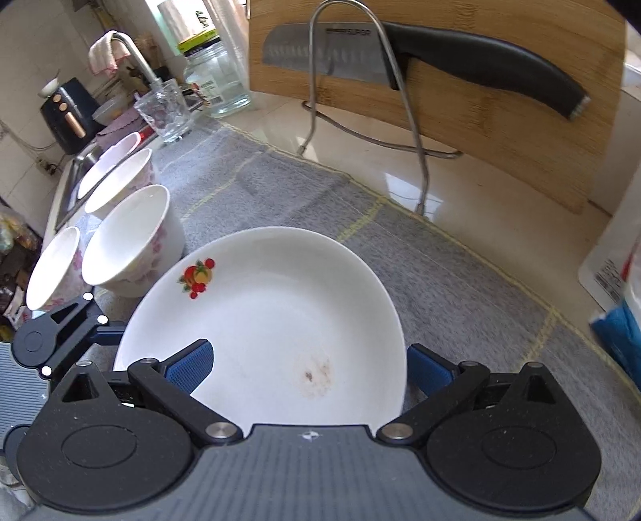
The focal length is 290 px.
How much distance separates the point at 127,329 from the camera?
177 millimetres

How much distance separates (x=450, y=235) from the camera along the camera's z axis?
0.183 m

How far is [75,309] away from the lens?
0.578 ft

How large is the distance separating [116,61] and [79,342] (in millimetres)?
766

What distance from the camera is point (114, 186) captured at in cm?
32.5

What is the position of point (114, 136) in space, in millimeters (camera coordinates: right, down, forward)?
(-743, -523, 864)

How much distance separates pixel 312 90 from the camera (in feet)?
0.724

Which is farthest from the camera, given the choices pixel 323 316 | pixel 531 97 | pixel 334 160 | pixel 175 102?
pixel 175 102

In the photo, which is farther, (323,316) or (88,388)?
(323,316)

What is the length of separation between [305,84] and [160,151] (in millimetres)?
320

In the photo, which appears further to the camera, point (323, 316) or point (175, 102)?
point (175, 102)

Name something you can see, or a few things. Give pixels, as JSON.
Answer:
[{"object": "glass", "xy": [164, 110]}]

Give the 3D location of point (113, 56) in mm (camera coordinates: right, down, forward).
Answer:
(-497, -549, 473)

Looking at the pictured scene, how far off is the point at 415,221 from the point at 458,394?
5.94 inches

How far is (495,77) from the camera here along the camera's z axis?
0.101 m

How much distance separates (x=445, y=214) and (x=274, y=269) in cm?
12.6

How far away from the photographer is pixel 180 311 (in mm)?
198

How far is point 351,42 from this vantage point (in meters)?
0.163
